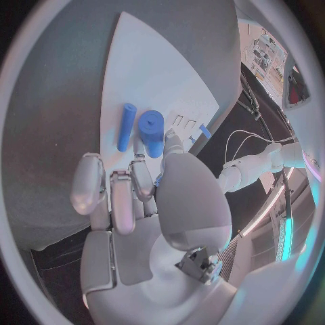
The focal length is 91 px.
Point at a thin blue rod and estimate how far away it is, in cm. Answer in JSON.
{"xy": [126, 126], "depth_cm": 9.1}
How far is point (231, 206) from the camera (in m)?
0.795
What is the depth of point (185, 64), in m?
0.091
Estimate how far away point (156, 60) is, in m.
0.070
